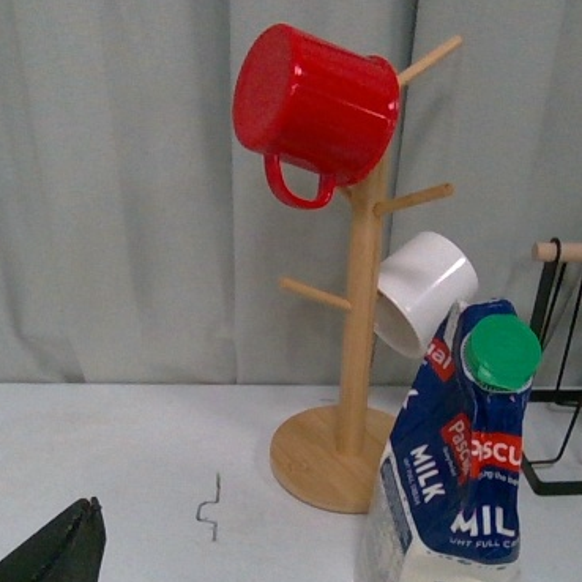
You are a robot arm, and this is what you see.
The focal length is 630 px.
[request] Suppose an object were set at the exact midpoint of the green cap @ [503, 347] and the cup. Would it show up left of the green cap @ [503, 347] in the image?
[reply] Yes
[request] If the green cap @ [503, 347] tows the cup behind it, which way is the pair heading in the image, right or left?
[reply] Right
